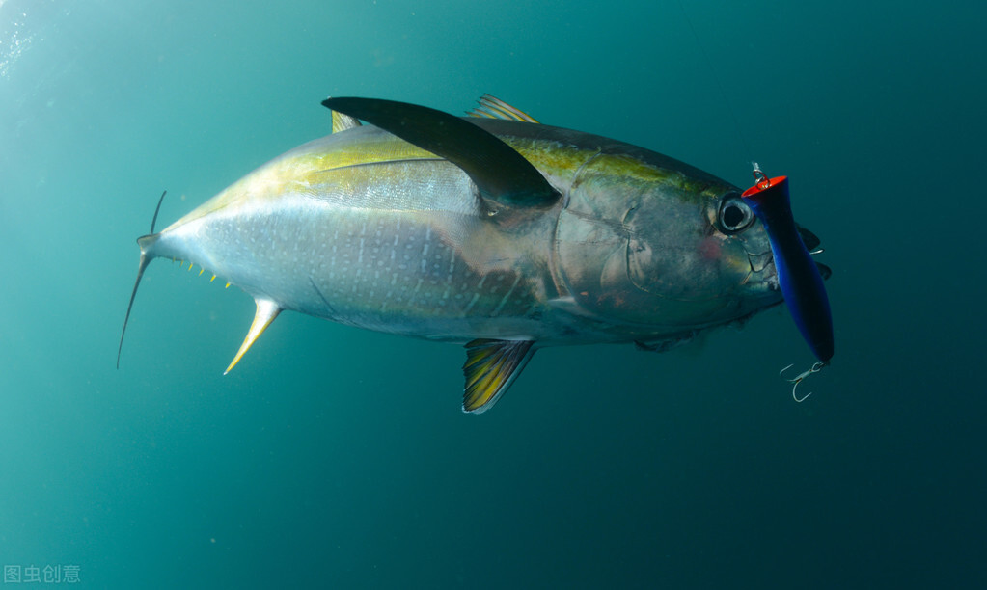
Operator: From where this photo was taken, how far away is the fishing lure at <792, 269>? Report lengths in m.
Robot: ~0.430 m
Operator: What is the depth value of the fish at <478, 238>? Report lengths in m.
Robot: ~0.551 m
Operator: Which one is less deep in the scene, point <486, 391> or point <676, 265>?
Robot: point <676, 265>
